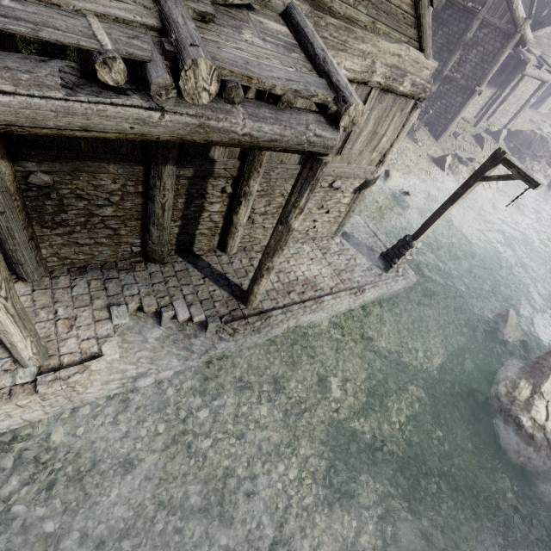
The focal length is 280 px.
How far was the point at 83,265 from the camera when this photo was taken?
6723 mm

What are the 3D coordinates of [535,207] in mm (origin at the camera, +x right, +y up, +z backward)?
(21670, 5714, -23000)

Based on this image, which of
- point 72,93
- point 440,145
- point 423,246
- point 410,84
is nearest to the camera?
point 72,93

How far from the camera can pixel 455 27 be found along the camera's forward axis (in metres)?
16.8

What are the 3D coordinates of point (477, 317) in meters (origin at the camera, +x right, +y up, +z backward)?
(9.25, -1.91, -12.62)

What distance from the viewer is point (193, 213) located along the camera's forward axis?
22.9 ft

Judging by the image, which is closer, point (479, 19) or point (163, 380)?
point (163, 380)

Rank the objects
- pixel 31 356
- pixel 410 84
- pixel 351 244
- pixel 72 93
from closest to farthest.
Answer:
pixel 72 93 < pixel 31 356 < pixel 410 84 < pixel 351 244

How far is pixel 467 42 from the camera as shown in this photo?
16938 millimetres

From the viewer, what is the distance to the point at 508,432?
8.47m

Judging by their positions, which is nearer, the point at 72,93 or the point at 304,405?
the point at 72,93

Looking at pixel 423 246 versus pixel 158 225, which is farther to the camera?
pixel 423 246

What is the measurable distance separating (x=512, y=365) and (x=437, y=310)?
10.0ft

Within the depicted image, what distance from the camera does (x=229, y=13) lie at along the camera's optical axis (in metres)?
3.72

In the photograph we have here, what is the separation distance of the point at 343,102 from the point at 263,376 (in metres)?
6.76

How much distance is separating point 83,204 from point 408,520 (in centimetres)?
1050

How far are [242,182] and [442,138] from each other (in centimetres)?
2017

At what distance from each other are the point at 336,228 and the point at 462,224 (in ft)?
35.7

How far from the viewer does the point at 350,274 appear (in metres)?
10.2

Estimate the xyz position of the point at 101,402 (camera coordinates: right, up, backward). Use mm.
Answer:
(-3980, -2899, -6289)

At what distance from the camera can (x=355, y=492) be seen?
689 centimetres

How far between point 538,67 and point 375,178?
25.8 metres

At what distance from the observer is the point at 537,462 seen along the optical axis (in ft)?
27.2
